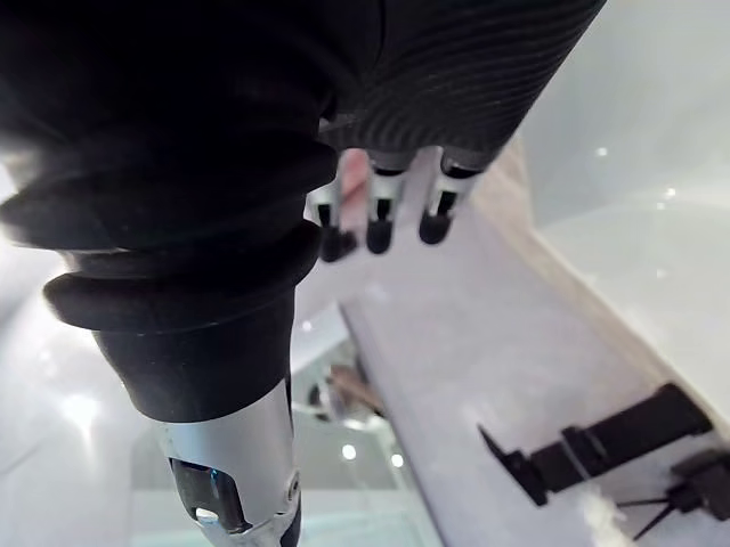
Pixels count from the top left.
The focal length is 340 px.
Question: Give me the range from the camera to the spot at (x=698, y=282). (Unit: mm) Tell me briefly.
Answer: The estimated depth of the spot at (x=698, y=282) from the camera is 285 millimetres.

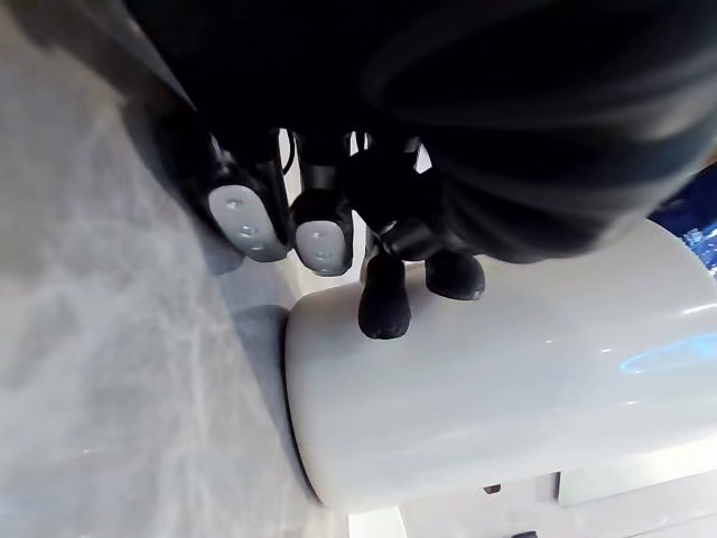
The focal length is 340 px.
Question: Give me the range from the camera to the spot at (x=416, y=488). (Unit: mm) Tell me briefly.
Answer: The estimated depth of the spot at (x=416, y=488) from the camera is 119 millimetres.

